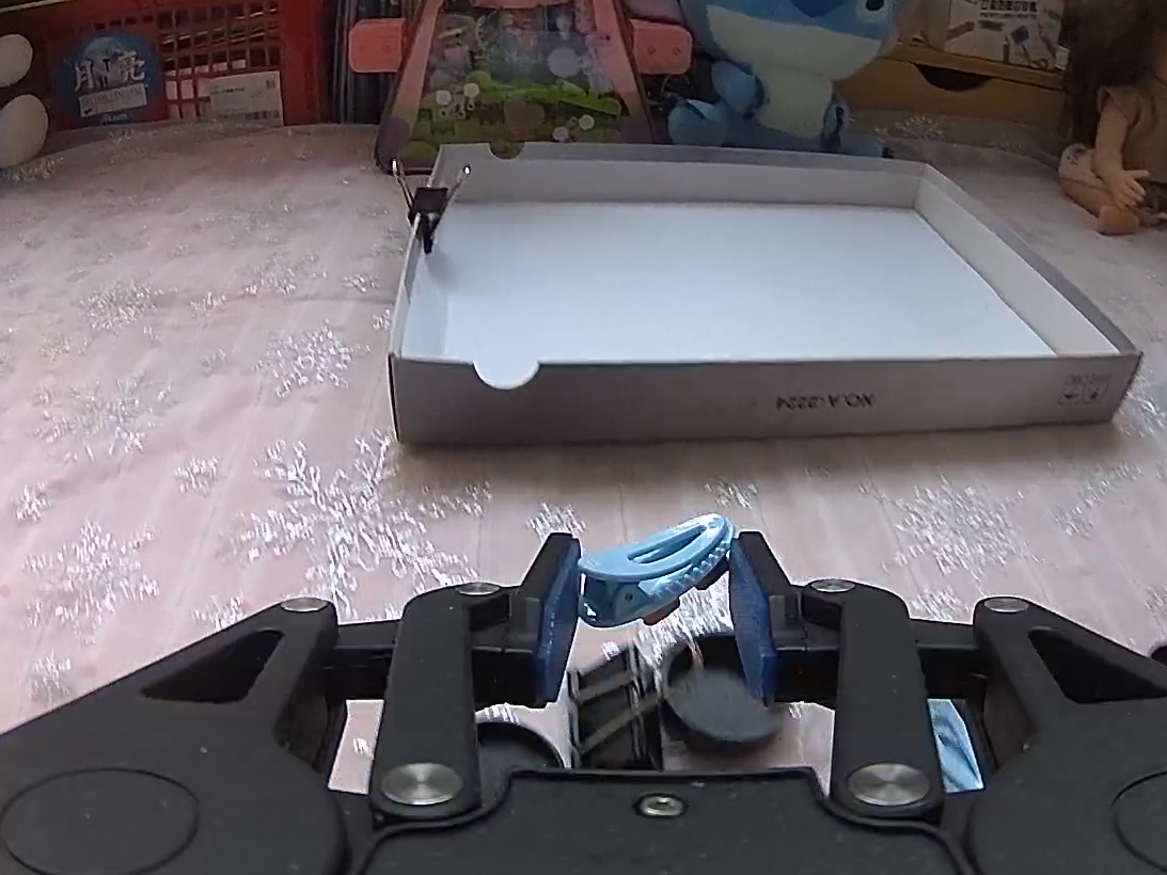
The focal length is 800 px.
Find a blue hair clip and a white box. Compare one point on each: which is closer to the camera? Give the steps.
Blue hair clip: at (632, 582), depth ≈ 14.1 cm
White box: at (597, 292), depth ≈ 36.5 cm
Depths: 14.1 < 36.5
Answer: blue hair clip
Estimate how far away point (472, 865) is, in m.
0.050
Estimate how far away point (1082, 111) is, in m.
0.597
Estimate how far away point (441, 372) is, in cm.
24.7
